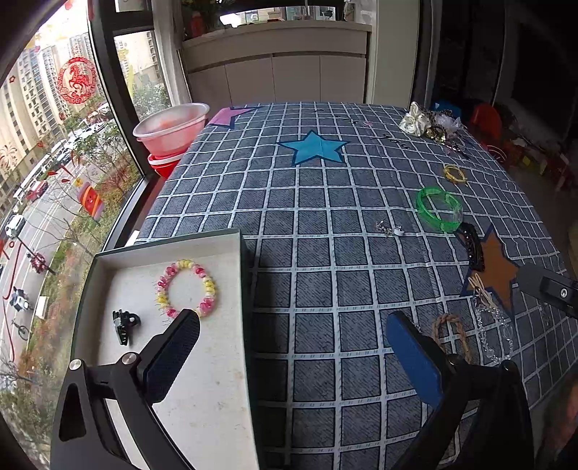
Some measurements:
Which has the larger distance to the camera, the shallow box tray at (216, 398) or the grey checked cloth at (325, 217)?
the grey checked cloth
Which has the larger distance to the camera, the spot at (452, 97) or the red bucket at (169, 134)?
the spot at (452, 97)
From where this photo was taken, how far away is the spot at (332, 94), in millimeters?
1173 millimeters
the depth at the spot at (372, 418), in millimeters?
135 millimeters
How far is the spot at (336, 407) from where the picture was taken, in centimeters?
14.4 centimeters
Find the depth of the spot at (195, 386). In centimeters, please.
15.3 centimeters
